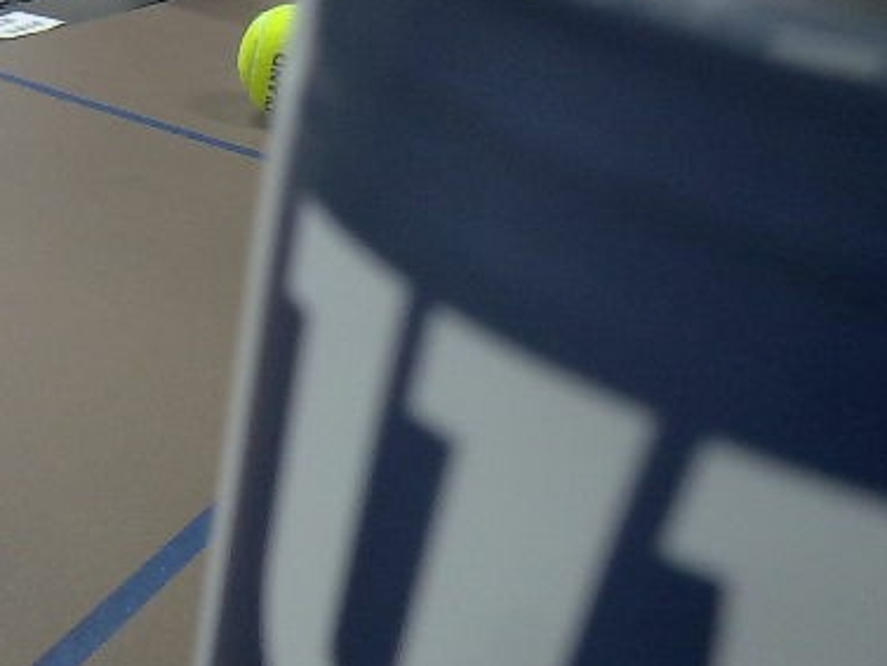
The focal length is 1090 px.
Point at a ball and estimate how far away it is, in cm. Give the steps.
Position in the image: (264, 43)
Endpoints: (252, 102), (273, 8)
Size in pixels = √((273 − 252)² + (102 − 8)²) = 96 px
Real size ≈ 5.5 cm
Distance = focal length × real size / size in pixels = 1090 × 5.5 / 96 = 62.4 cm
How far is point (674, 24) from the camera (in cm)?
8.6
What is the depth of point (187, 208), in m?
0.539
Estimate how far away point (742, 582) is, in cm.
9.7
